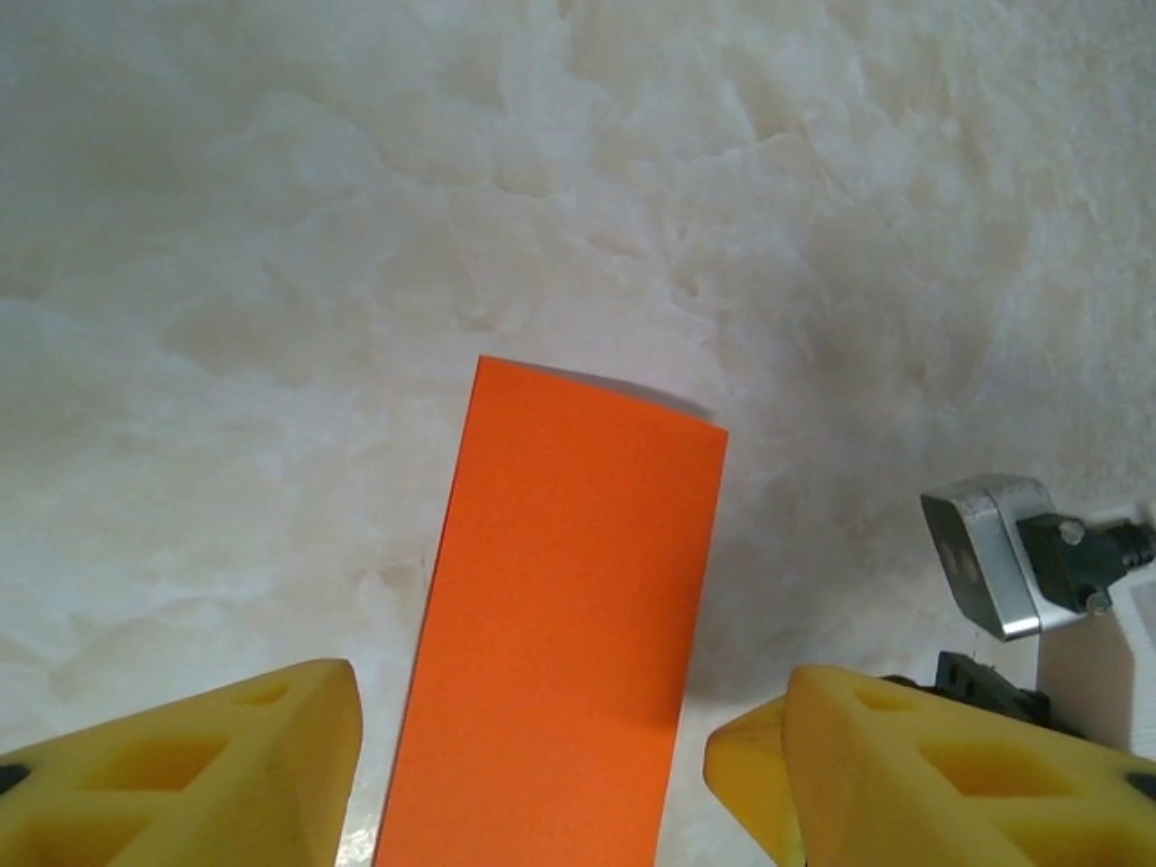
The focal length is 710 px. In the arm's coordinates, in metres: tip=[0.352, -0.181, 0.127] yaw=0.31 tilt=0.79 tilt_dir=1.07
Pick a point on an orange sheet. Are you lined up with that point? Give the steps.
Orange sheet: pixel (539, 727)
Spot straight below the gripper: (316, 587)
Gap right in the picture ≈ 0.070 m
Gap up in the picture ≈ -0.049 m
Picture right, in the arm's axes = (cos(yaw), sin(yaw)) = (cos(0.31), sin(0.31)) = (0.952, 0.305)
Picture up, in the arm's axes = (-sin(yaw), cos(yaw)) = (-0.305, 0.952)
Move = gap right · picture right + gap up · picture up = 0.070 · (0.952, 0.305) + (-0.049) · (-0.305, 0.952) = (0.082, -0.025) m
Goal = tip + move = (0.352, -0.181) + (0.082, -0.025) = (0.434, -0.206) m
Length of the move = √(0.082² + (-0.025)²) = 0.086 m
Lined up (within 0.02 m)? 0.086 ≥ 0.02, so no
